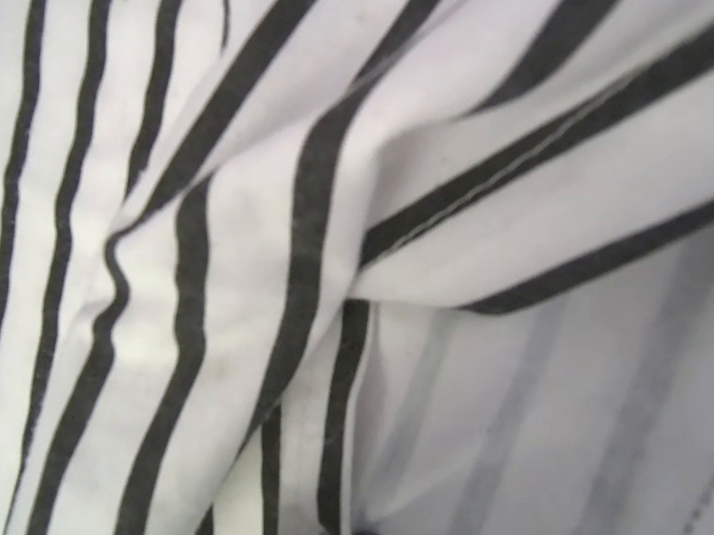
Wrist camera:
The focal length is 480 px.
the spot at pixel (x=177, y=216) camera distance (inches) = 3.3
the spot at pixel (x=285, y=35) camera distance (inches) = 3.5
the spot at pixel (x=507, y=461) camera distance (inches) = 3.4
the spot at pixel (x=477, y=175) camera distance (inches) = 2.9
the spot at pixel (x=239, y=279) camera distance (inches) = 3.2
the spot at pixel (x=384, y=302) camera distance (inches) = 3.5
